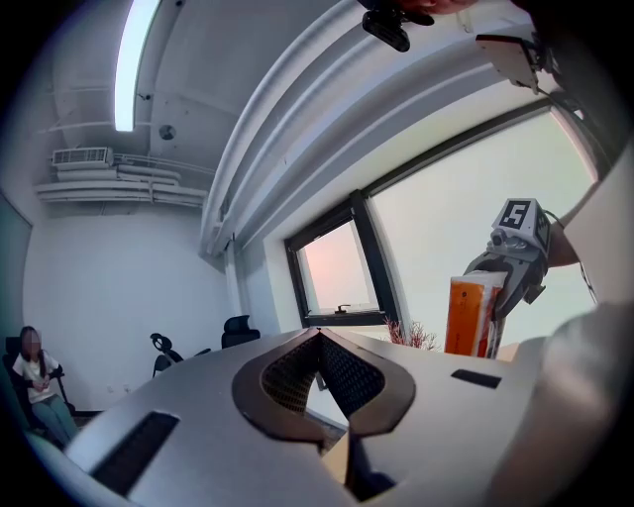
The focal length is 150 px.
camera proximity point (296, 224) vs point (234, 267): point (296, 224)
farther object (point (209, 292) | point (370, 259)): point (209, 292)
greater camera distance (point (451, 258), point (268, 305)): point (268, 305)
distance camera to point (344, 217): 4 feet
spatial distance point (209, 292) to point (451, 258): 9 feet
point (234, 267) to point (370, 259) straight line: 5 feet
